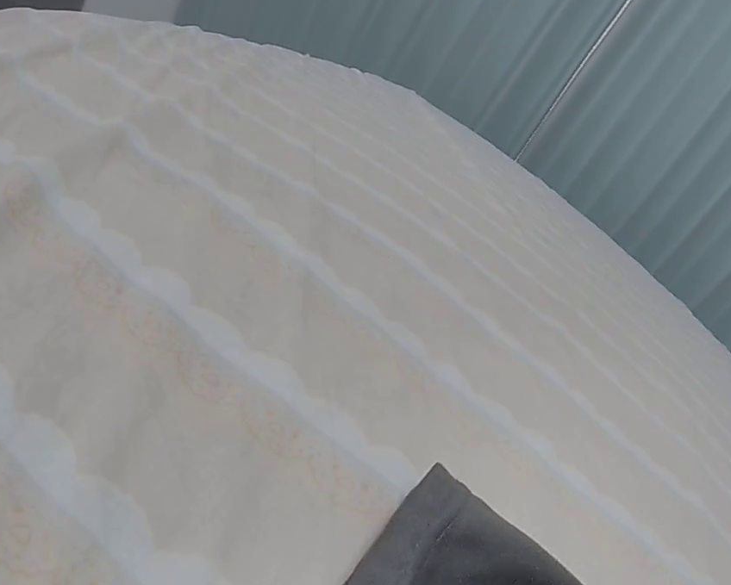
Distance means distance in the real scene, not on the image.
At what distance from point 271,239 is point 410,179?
25.4 centimetres

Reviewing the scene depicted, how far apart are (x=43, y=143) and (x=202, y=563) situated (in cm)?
22.7

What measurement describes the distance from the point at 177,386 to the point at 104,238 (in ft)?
0.273

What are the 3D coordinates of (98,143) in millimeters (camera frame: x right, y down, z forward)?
(-146, -90, 233)

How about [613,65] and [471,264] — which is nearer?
[471,264]

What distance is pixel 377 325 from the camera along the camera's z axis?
0.217 m

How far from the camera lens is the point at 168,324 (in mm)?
158

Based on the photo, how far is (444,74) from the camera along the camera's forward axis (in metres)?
1.526

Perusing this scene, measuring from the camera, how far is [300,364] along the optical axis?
171 mm

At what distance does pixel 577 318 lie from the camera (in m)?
0.386

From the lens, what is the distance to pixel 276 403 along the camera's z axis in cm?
15.1

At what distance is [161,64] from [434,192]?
29.3 cm

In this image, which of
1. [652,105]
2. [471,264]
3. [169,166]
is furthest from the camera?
[652,105]

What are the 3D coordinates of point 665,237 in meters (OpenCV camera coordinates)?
(0.960, -0.227, 1.326)

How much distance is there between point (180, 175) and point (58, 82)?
146 mm

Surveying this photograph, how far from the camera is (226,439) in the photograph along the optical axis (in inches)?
5.10

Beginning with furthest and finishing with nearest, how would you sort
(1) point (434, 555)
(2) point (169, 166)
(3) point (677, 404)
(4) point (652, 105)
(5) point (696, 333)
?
1. (4) point (652, 105)
2. (5) point (696, 333)
3. (3) point (677, 404)
4. (2) point (169, 166)
5. (1) point (434, 555)

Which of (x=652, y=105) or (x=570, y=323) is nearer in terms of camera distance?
(x=570, y=323)

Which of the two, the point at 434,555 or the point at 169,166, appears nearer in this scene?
the point at 434,555

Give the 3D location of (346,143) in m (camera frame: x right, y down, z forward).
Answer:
(-0.019, -0.148, 0.452)

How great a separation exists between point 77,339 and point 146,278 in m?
0.043

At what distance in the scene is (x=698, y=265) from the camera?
128.9cm

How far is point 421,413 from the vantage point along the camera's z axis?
18.2 centimetres
